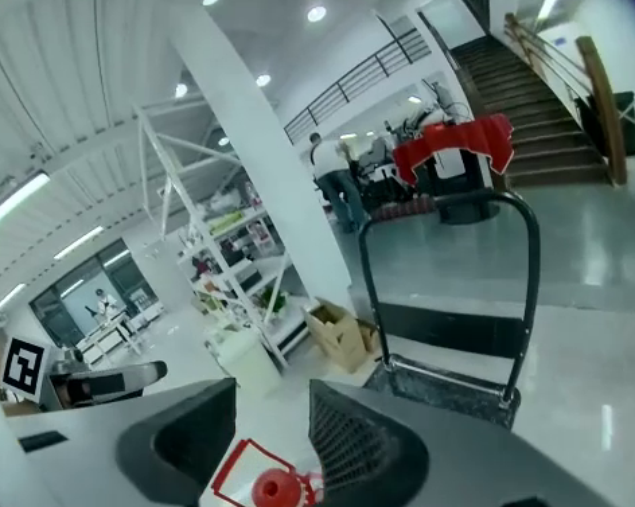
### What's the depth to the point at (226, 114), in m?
I'd estimate 1.046 metres.

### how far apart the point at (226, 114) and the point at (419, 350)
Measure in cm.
Looks like 175.4 centimetres.

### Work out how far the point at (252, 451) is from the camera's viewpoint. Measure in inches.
Somewhere near 28.4 inches.

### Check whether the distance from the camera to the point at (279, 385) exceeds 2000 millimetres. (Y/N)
N.

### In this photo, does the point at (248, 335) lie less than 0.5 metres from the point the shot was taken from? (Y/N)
N.

